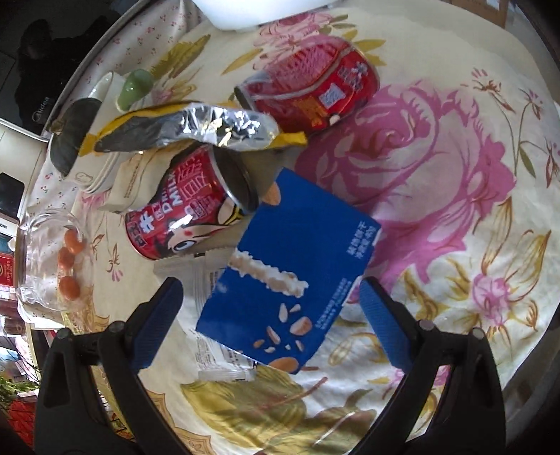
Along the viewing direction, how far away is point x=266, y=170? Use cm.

14.2

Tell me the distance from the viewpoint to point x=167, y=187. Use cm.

10.9

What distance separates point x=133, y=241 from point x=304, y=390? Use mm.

147

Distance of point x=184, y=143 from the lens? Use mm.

118

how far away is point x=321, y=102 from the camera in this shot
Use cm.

10.9

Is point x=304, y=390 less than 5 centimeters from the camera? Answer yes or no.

No.

